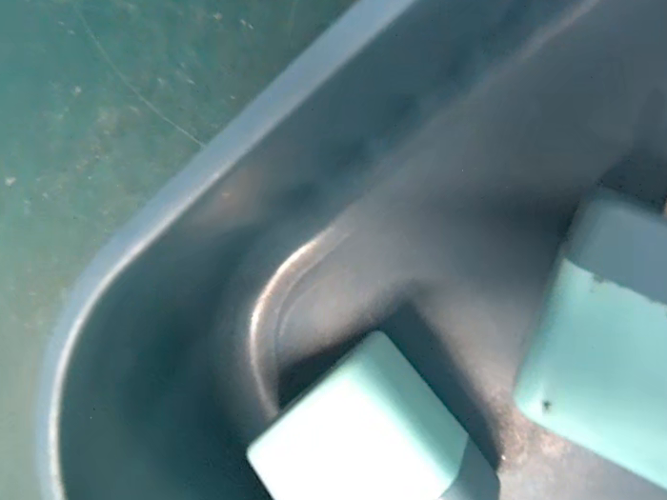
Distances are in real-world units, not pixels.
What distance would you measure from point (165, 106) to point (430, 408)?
10.4cm

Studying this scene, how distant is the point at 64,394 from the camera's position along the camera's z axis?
0.125 meters

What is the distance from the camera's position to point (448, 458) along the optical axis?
148mm

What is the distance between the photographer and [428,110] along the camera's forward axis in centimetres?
15.6

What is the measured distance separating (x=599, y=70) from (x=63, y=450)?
13.8 cm

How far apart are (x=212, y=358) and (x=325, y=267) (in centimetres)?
3.8

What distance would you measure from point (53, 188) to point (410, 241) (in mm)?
110

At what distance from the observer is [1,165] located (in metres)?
0.195

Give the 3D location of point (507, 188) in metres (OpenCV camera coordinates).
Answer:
(0.041, -0.014, 0.157)

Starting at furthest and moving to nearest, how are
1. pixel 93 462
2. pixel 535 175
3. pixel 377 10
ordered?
pixel 535 175 > pixel 93 462 > pixel 377 10

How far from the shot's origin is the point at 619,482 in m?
0.161

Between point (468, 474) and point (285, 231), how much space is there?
0.070 metres

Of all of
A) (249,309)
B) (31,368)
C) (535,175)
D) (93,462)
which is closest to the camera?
(93,462)

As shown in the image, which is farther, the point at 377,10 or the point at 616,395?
the point at 616,395

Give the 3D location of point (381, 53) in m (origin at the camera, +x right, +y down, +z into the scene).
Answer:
(0.008, -0.031, 0.107)

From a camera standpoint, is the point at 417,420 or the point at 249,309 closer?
the point at 417,420

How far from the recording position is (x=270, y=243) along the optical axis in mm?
168

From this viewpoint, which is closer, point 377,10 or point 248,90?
point 377,10

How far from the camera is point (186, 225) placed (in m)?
0.117

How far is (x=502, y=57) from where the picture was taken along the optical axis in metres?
0.151

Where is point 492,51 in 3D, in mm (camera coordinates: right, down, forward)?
(36, -43, 149)

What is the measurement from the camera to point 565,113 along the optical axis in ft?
0.495

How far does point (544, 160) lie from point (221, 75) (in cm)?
8.6
